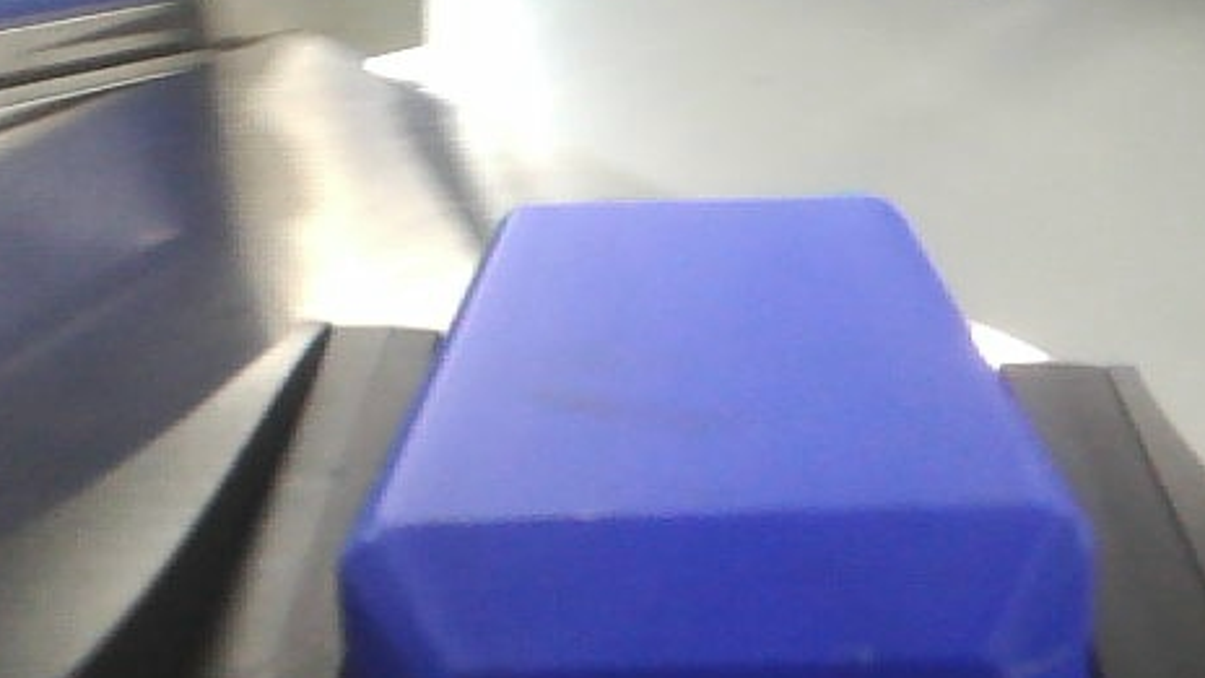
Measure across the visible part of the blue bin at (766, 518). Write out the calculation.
Real span ≈ 4.0 cm
Opposite edges: (362, 518), (1081, 518)
Span in the image = 1081 - 362 = 719 px
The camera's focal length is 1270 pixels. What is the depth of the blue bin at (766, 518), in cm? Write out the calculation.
Depth = focal length · real span / span in the image = 1270 · 4.0 / 719 = 7.1 cm
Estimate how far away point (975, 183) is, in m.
2.18
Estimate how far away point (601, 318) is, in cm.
9.4
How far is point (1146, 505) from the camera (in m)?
0.09
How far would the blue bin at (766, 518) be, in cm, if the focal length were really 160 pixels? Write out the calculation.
Depth = focal length · real span / span in the image = 160 · 4.0 / 719 = 0.9 cm
